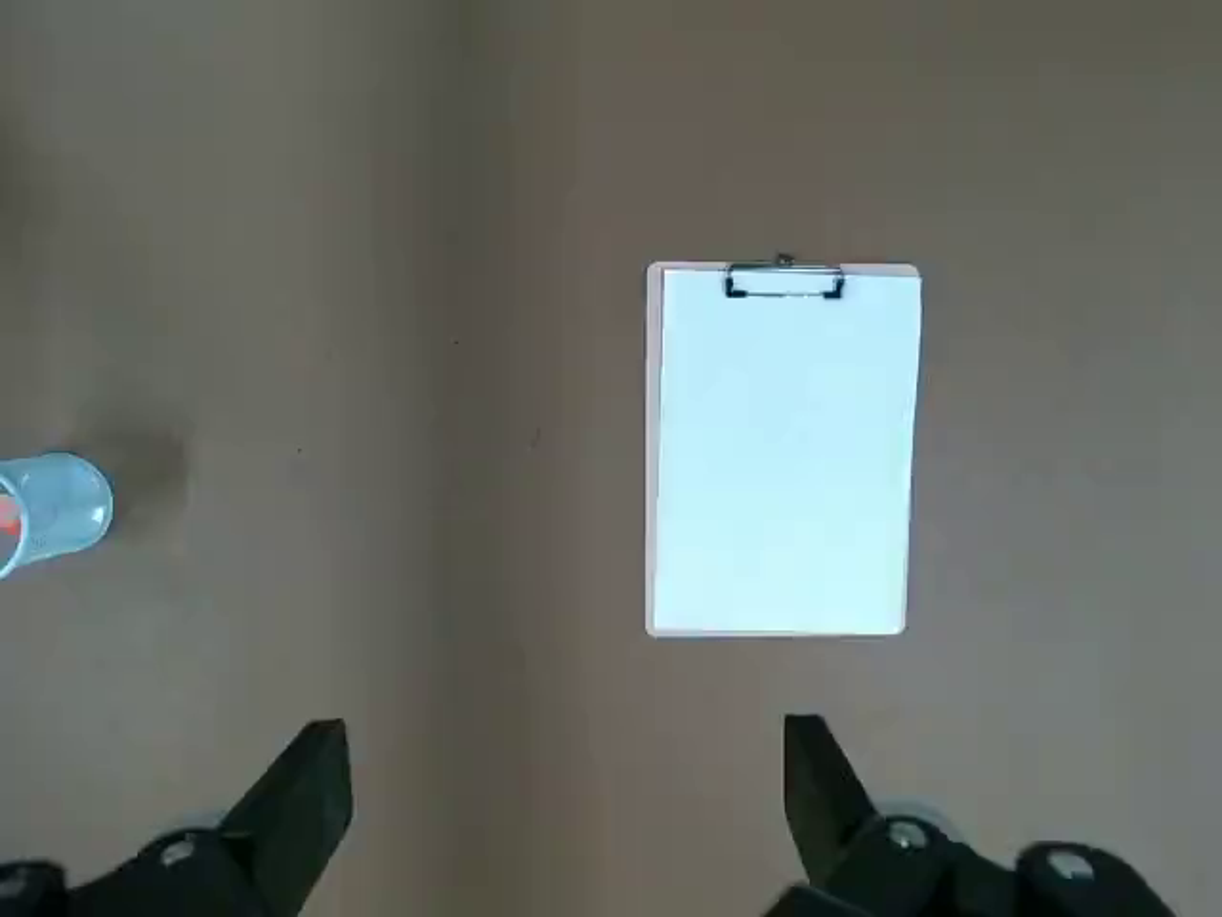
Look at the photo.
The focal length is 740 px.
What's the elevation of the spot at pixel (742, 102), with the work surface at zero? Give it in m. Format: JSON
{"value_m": 0.000}
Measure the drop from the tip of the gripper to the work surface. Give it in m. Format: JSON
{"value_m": 0.457}
